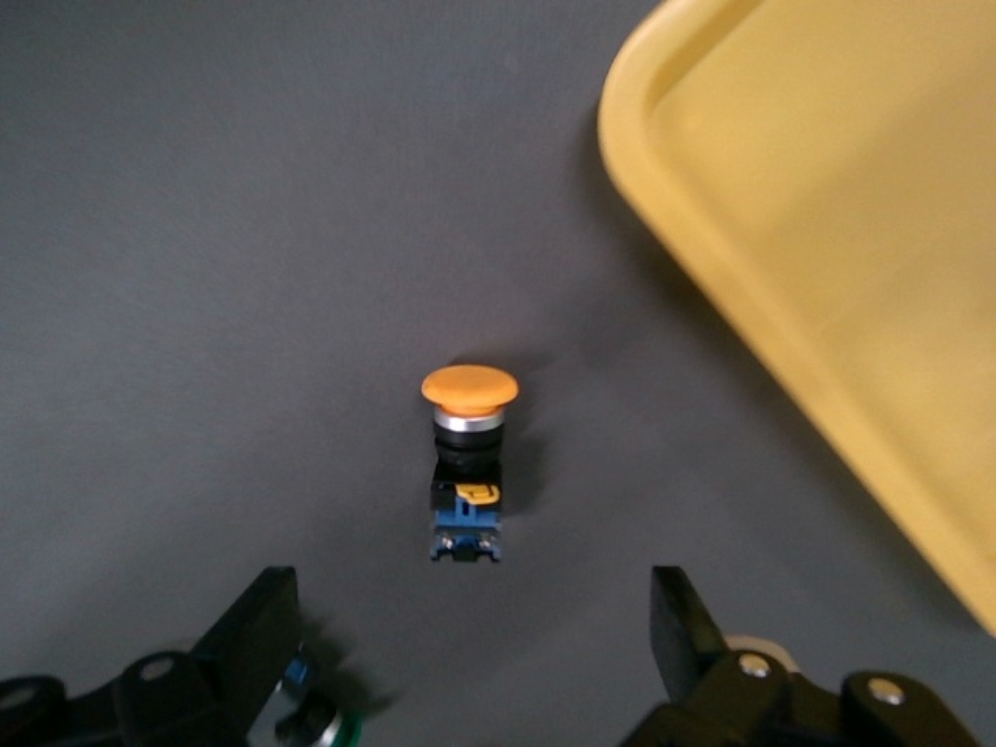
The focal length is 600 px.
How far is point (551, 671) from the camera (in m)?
0.32
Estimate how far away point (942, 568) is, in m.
0.26
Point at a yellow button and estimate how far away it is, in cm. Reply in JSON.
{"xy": [464, 389], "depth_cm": 24.1}
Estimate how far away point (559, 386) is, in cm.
26.7
